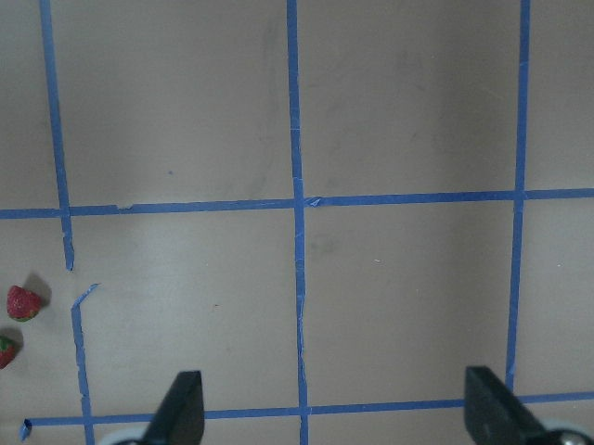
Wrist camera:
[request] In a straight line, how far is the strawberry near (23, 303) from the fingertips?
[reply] 0.397 metres
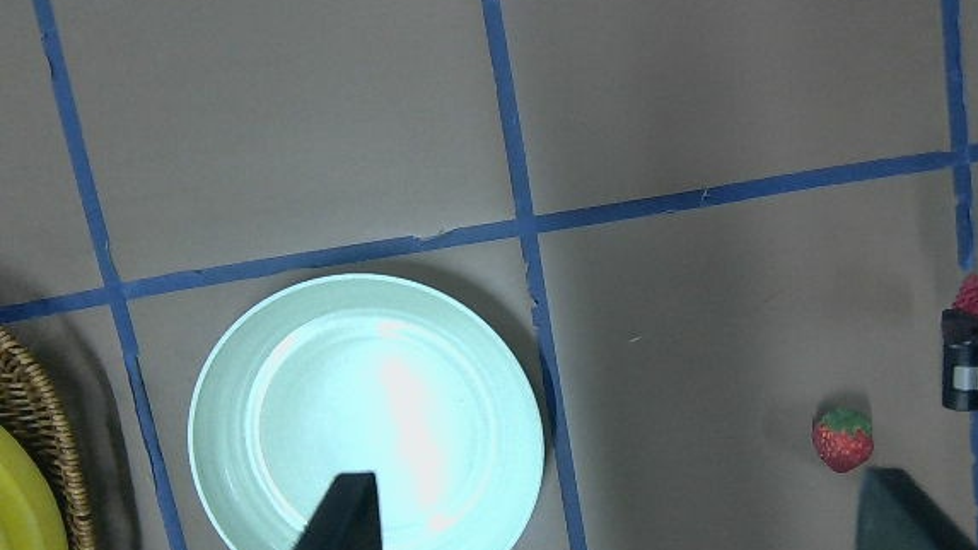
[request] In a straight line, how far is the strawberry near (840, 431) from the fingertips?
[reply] 0.313 metres
